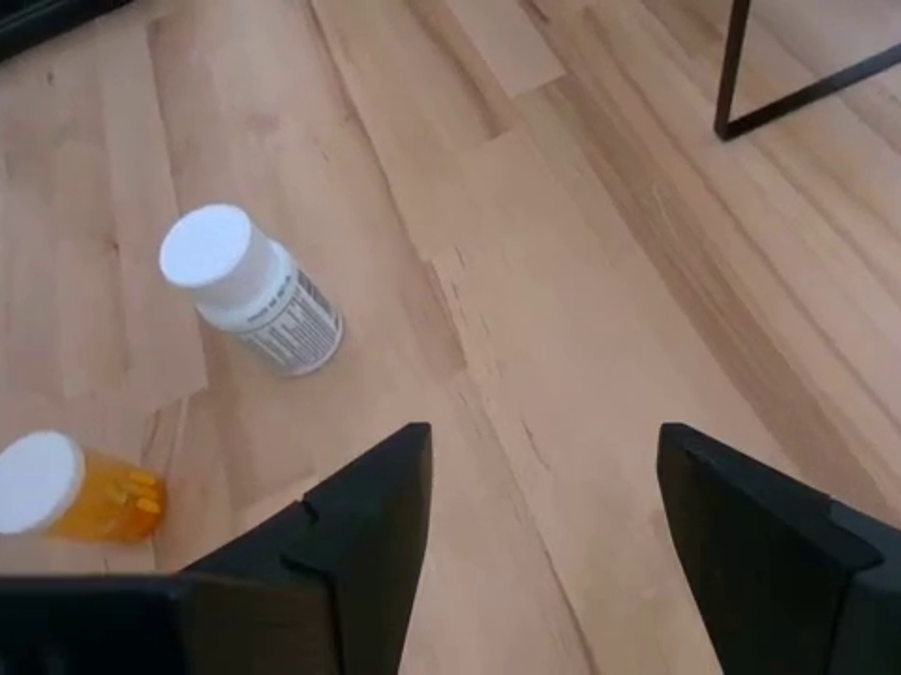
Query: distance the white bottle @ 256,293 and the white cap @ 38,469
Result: approx. 12.0 centimetres
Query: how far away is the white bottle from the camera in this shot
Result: approx. 27.4 centimetres
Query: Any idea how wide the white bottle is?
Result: approx. 4.8 centimetres
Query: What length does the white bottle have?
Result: approx. 9.9 centimetres
